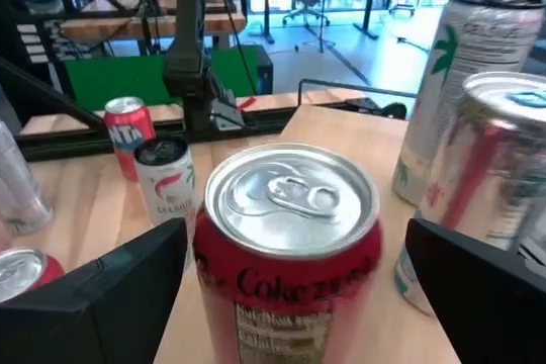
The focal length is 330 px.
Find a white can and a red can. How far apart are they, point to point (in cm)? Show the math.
White can: at (162, 155), depth ≈ 32.6 cm
Red can: at (128, 121), depth ≈ 47.5 cm
Offset in the image plane ≈ 11.6 cm
Depth offset = 47.5 - 32.6 = 14.9 cm
Straight-line distance = √(offset in the image plane² + depth offset²) = √(11.6² + 14.9²) = 18.9 cm
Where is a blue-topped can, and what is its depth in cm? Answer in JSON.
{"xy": [520, 137], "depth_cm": 12.4}
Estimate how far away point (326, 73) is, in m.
3.215
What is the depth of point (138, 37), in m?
1.421
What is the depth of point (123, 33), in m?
1.404
